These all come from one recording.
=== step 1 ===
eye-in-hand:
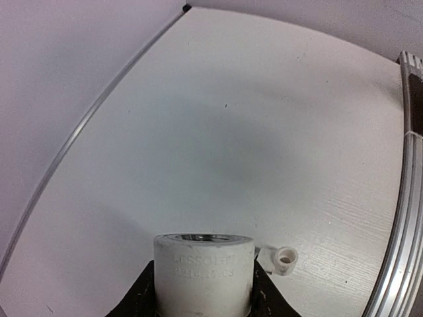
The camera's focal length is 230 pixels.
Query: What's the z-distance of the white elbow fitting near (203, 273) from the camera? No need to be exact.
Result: 6 centimeters
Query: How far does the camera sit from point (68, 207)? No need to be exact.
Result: 42 centimeters
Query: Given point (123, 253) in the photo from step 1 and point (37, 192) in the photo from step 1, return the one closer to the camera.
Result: point (123, 253) in the photo from step 1
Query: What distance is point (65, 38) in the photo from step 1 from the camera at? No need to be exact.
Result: 40 centimeters
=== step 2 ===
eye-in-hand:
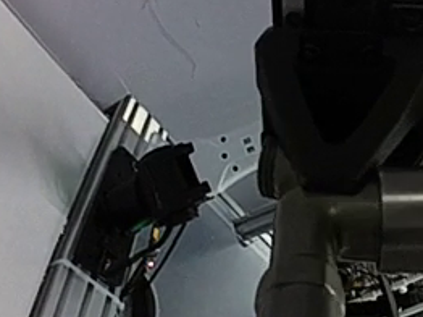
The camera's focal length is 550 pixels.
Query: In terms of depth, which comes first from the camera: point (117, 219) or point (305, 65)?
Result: point (305, 65)
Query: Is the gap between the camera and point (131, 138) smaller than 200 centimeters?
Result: yep
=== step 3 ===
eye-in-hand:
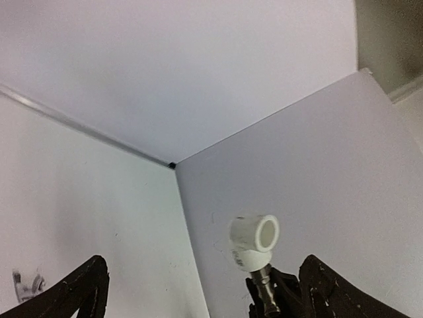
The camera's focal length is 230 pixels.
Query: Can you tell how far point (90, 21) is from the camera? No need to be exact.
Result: 39 centimeters
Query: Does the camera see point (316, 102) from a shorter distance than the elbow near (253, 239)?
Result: nope
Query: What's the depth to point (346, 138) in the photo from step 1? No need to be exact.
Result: 39 centimeters
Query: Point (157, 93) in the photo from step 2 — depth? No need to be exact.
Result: 80 centimeters
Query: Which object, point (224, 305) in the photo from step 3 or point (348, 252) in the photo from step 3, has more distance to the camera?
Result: point (224, 305) in the photo from step 3
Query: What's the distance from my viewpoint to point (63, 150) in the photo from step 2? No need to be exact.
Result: 69 centimeters
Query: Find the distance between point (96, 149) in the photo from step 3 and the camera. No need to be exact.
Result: 65 centimeters
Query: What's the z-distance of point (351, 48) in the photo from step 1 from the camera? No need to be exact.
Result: 49 centimeters
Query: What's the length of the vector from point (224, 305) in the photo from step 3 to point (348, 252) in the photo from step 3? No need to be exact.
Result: 51 centimeters
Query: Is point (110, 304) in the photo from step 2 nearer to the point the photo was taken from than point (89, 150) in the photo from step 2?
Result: yep
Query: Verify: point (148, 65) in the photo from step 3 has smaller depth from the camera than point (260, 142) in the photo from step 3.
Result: yep
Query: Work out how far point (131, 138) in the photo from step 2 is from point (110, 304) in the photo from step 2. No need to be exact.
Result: 26 centimeters
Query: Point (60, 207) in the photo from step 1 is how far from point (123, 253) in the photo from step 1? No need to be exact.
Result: 20 centimeters
